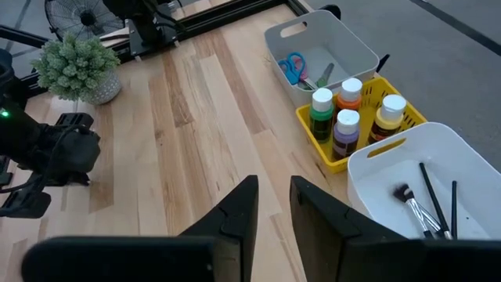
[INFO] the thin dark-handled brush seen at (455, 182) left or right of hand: right
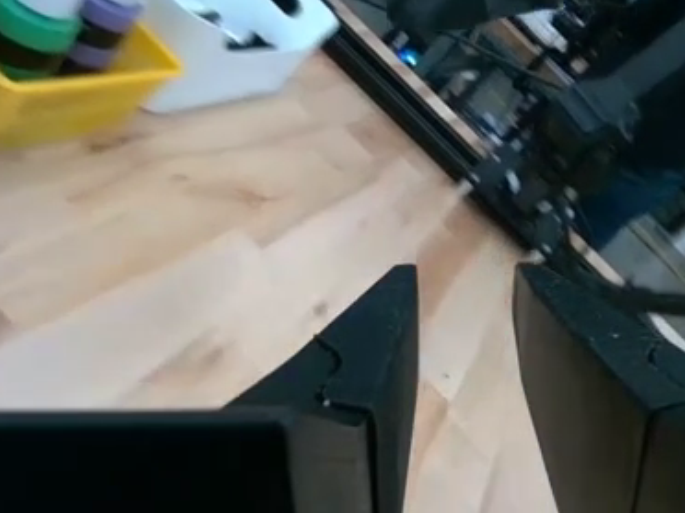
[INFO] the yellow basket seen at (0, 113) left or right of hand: left
